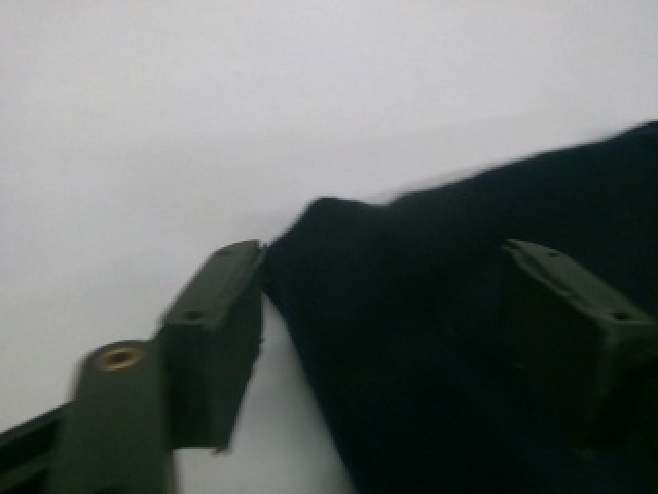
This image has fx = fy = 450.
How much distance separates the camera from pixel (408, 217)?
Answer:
17.1 cm
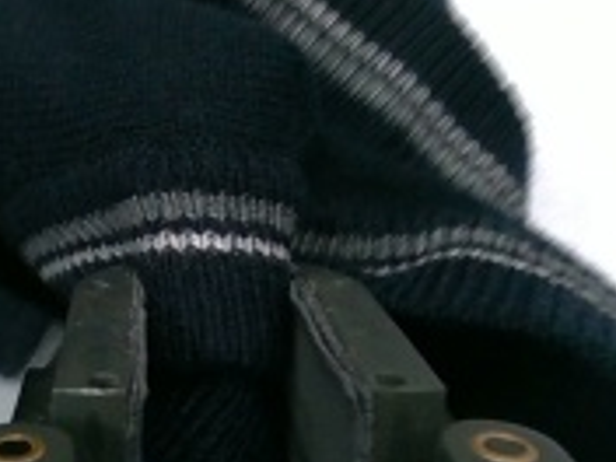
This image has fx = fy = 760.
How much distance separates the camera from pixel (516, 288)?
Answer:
10.1 cm
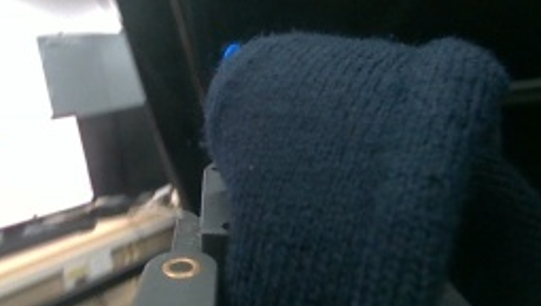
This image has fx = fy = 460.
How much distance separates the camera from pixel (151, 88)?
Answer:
132.9 cm
